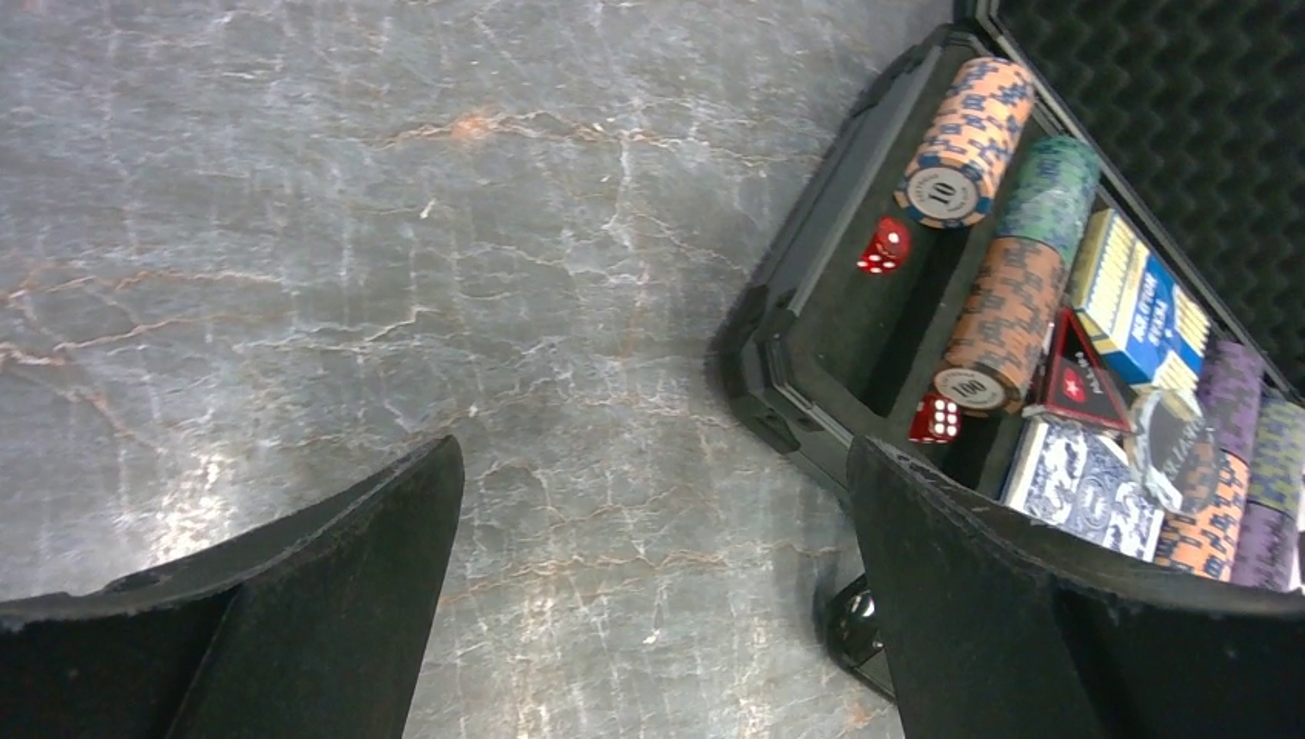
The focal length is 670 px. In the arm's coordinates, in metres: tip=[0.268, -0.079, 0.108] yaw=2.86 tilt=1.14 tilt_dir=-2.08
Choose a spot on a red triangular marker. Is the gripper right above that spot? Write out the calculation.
Red triangular marker: at (1076, 393)
Where the gripper would land: (533, 474)
Gap right in the image ≈ 0.208 m
Gap up in the image ≈ 0.034 m
Image right, in the arm's axes = (cos(yaw), sin(yaw)) = (cos(2.86), sin(2.86)) = (-0.961, 0.278)
Image up, in the arm's axes = (-sin(yaw), cos(yaw)) = (-0.278, -0.961)
Move = gap right × image right + gap up × image up = 0.208 × (-0.961, 0.278) + 0.034 × (-0.278, -0.961) = (-0.209, 0.025) m
Target = tip + move = (0.268, -0.079) + (-0.209, 0.025) = (0.059, -0.054) m
Distance to move = √((-0.209)² + 0.025²) = 0.210 m
Lined up (within 0.02 m)? 0.210 ≥ 0.02, so no
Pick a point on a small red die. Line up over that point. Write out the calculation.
Small red die: at (885, 253)
Where the gripper would land: (533, 474)
Gap right in the image ≈ 0.127 m
Gap up in the image ≈ 0.089 m
Image right, in the arm's axes = (cos(yaw), sin(yaw)) = (cos(2.86), sin(2.86)) = (-0.961, 0.278)
Image up, in the arm's axes = (-sin(yaw), cos(yaw)) = (-0.278, -0.961)
Move = gap right × image right + gap up × image up = 0.127 × (-0.961, 0.278) + 0.089 × (-0.278, -0.961) = (-0.147, -0.050) m
Target = tip + move = (0.268, -0.079) + (-0.147, -0.050) = (0.121, -0.129) m
Distance to move = √((-0.147)² + (-0.050)²) = 0.155 m
Lined up before moving (within 0.02 m)? 0.155 ≥ 0.02, so no
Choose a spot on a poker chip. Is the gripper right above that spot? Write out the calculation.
Poker chip: at (994, 345)
Where the gripper would land: (533, 474)
Gap right in the image ≈ 0.161 m
Gap up in the image ≈ 0.050 m
Image right, in the arm's axes = (cos(yaw), sin(yaw)) = (cos(2.86), sin(2.86)) = (-0.961, 0.278)
Image up, in the arm's axes = (-sin(yaw), cos(yaw)) = (-0.278, -0.961)
Move = gap right × image right + gap up × image up = 0.161 × (-0.961, 0.278) + 0.050 × (-0.278, -0.961) = (-0.169, -0.003) m
Target = tip + move = (0.268, -0.079) + (-0.169, -0.003) = (0.099, -0.082) m
Distance to move = √((-0.169)² + (-0.003)²) = 0.169 m
Lined up (within 0.02 m)? 0.169 ≥ 0.02, so no
